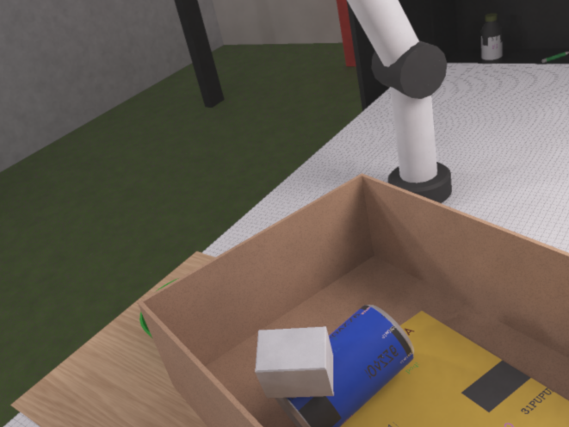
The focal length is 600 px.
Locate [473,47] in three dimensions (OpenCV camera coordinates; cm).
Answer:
(56.5, -49.5, 182.4)

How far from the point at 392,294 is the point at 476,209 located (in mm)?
203

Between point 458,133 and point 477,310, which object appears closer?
point 477,310

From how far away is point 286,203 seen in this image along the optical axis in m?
0.93

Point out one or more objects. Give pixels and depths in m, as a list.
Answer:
- can (355, 372): 0.515 m
- block (294, 362): 0.471 m

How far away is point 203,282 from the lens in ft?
2.03

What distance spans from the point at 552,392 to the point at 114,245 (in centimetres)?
224.9

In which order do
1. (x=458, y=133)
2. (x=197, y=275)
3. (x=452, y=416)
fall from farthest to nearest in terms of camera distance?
1. (x=458, y=133)
2. (x=197, y=275)
3. (x=452, y=416)

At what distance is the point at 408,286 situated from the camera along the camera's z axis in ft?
2.31

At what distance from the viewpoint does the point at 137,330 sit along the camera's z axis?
0.74 meters

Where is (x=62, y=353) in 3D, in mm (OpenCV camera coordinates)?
(-753, 474, 2010)

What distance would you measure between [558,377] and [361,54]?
1.06m

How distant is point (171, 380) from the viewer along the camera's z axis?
635mm

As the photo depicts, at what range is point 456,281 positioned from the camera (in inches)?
25.76

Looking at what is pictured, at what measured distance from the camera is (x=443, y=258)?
0.65m

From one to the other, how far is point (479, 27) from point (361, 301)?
1350mm

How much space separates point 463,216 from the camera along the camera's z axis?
0.60 m
